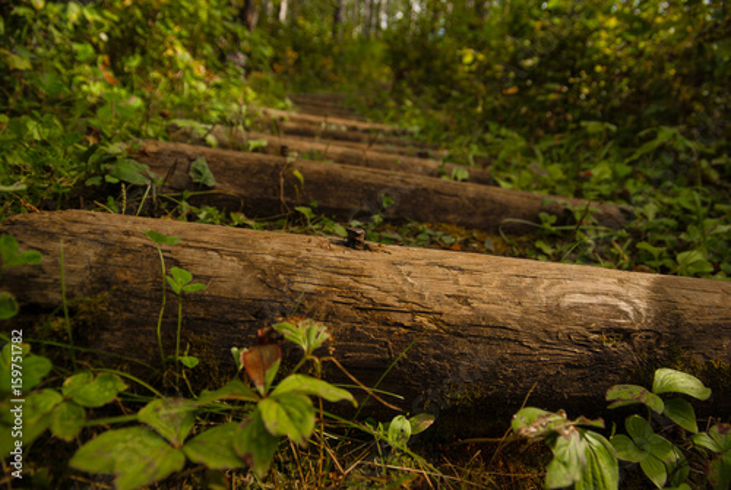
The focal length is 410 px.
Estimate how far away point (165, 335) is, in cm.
42.0
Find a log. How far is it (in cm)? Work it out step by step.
Position in the image: (360, 190)
Endpoints: (136, 155), (623, 221)
Apparent size = √((623 − 136)² + (221 − 155)²) = 491 px
True size ≈ 93.1 cm
Distance = focal length × true size / apparent size = 410 × 93.1 / 491 = 77.7 cm
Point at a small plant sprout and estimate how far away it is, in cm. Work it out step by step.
Position in the image: (158, 243)
Endpoints: (161, 233), (163, 363)
Apparent size = √((163 − 161)² + (363 − 233)²) = 130 px
True size ≈ 13.4 cm
Distance = focal length × true size / apparent size = 410 × 13.4 / 130 = 42.3 cm
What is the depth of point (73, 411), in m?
0.343
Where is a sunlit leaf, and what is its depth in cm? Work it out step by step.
Position in the image: (215, 448)
Endpoints: (183, 451), (233, 445)
Apparent size = √((233 − 183)² + (451 − 445)²) = 50 px
True size ≈ 4.2 cm
Distance = focal length × true size / apparent size = 410 × 4.2 / 50 = 34.4 cm
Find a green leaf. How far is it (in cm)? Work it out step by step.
Position in the image: (313, 388)
Endpoints: (281, 382), (354, 398)
Apparent size = √((354 − 281)² + (398 − 382)²) = 75 px
True size ≈ 6.5 cm
Distance = focal length × true size / apparent size = 410 × 6.5 / 75 = 35.5 cm
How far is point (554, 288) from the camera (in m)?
0.501
